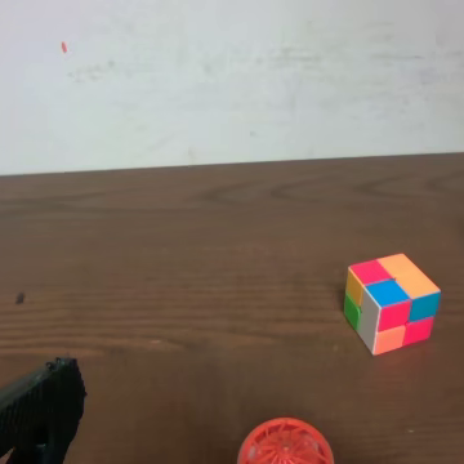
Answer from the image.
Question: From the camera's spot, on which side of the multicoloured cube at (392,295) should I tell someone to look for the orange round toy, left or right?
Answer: left

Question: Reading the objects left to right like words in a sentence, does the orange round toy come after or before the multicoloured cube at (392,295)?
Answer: before

